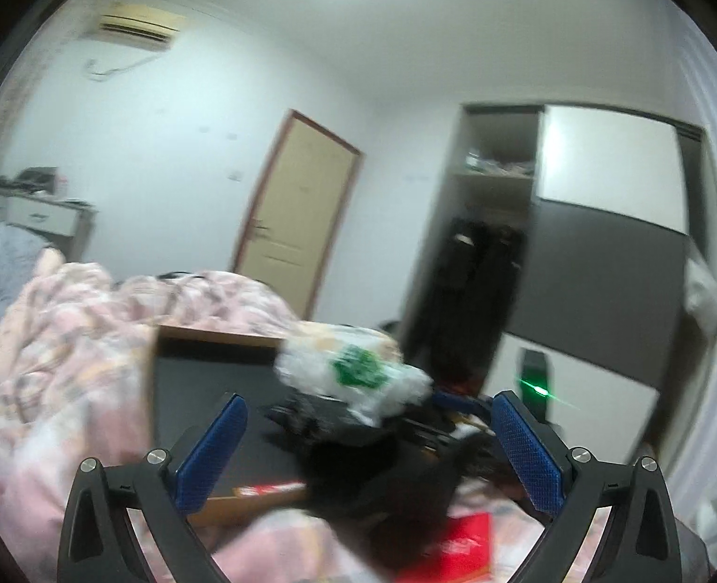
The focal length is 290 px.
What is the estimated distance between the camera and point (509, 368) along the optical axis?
3.371 feet

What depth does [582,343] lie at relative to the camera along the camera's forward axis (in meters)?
0.823

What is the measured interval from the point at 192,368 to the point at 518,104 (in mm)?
1770

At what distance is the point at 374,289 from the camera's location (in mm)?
2314

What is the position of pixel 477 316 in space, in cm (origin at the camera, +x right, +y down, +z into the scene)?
(55.8, 11.2, 127.6)

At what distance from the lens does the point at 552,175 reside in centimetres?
99.0

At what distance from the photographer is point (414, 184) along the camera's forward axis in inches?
88.36

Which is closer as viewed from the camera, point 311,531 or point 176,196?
point 311,531

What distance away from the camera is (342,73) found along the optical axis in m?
2.224

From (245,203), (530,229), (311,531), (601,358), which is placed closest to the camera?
(311,531)

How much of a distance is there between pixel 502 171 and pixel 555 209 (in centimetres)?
44.9

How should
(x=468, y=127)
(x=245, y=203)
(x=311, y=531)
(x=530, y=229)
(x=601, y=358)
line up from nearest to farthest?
(x=311, y=531), (x=601, y=358), (x=530, y=229), (x=468, y=127), (x=245, y=203)

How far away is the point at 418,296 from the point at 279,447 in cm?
128.7

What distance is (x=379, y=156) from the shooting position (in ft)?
8.402

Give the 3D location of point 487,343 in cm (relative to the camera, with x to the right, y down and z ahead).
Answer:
(60.6, 23.9, 124.2)

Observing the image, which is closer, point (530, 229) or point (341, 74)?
point (530, 229)

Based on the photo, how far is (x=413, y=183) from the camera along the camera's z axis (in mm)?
2261

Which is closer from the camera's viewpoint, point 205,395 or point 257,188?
point 205,395

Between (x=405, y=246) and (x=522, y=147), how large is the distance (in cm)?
115.0

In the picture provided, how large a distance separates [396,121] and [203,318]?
2726 mm

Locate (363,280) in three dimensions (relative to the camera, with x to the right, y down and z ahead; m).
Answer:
(0.045, -0.092, 2.406)

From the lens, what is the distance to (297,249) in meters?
2.466

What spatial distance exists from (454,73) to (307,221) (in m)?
1.892
